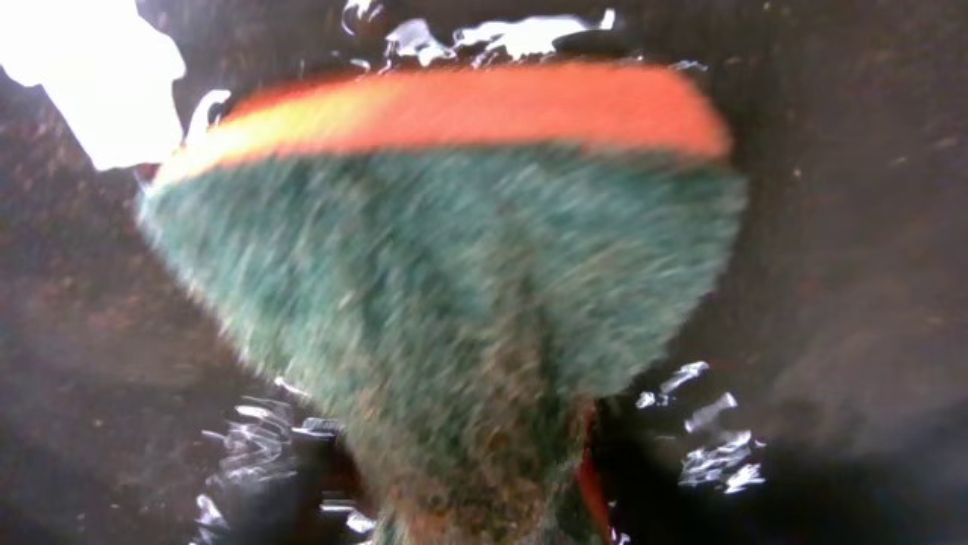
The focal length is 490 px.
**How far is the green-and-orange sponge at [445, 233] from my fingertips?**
approximately 0.051 meters

